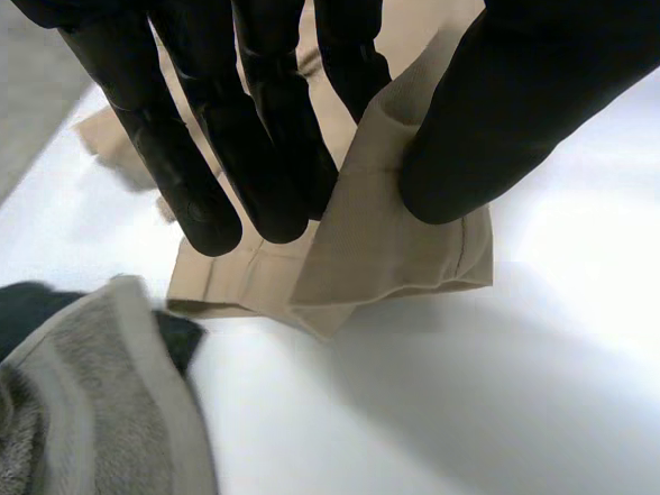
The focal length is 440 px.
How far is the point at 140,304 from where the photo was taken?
0.270m

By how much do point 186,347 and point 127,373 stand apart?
0.118 ft

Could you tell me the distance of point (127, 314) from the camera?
26.7cm

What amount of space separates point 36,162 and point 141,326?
1.784ft

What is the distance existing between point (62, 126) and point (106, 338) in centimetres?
55.4

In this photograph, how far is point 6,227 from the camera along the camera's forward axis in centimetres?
59.4

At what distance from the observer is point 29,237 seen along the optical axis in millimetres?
541

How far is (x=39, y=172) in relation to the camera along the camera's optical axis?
0.632 metres

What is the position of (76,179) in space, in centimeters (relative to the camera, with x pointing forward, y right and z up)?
(55.7, -32.1, 8.7)

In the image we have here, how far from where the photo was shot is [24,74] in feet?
2.079

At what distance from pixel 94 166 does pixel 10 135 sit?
0.666 feet

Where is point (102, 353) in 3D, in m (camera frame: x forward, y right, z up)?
(0.261, -0.135, -0.063)

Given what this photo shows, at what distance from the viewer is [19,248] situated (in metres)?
0.540

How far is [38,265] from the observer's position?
0.493 m

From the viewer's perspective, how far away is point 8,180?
645 millimetres

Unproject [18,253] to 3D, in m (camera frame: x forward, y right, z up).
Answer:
(0.537, -0.381, -0.007)
